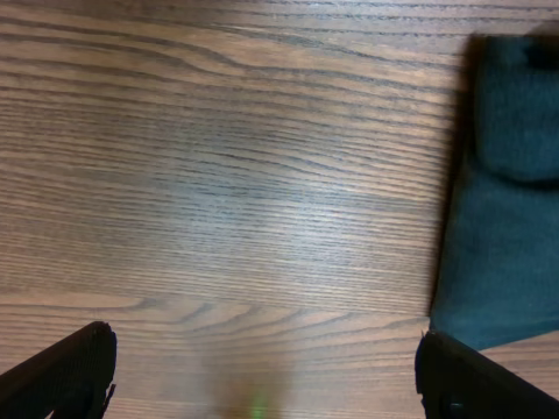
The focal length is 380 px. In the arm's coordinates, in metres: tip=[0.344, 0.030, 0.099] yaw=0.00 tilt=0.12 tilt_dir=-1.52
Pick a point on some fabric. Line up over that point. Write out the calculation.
Fabric: pixel (540, 272)
Going straight down, the gripper lands at: (266, 159)
Offset right in the picture ≈ 0.155 m
Offset up in the picture ≈ -0.062 m
Picture right, in the arm's axes = (cos(yaw), sin(yaw)) = (cos(0.00), sin(0.00)) = (1.000, 0.000)
Picture up, in the arm's axes = (-sin(yaw), cos(yaw)) = (0.000, 1.000)
Move = offset right * picture right + offset up * picture up = 0.155 * (1.000, 0.000) + (-0.062) * (0.000, 1.000) = (0.155, -0.062) m
Target = tip + move = (0.344, 0.030) + (0.155, -0.062) = (0.499, -0.032) m
Length of the move = sqrt(0.155^2 + (-0.062)^2) = 0.167 m
Lined up before the move (within 0.02 m)? 0.167 >= 0.02, so no
